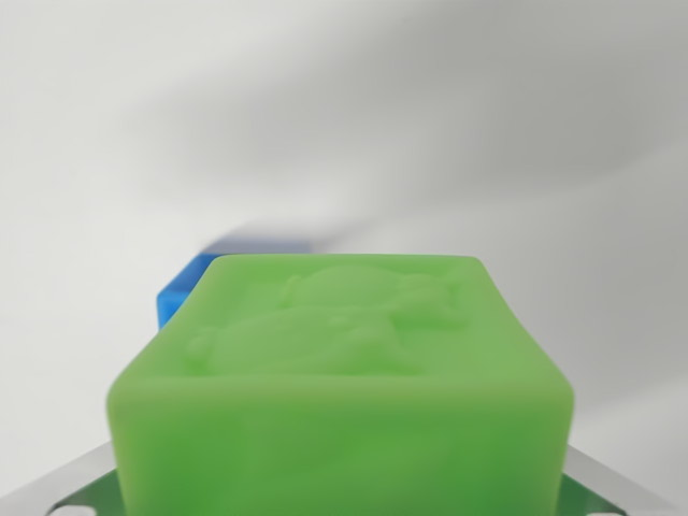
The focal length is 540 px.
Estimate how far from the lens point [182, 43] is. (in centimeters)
The camera is 21.8 cm from point [182, 43].

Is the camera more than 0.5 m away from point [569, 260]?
No.

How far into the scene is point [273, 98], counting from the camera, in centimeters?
Point [273, 98] sits about 22.5 cm away.

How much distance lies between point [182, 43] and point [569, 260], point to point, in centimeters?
About 18.9 cm, straight-line.

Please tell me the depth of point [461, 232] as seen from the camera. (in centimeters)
About 24.3 cm.

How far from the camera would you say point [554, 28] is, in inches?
Point [554, 28] sits about 8.6 in away.

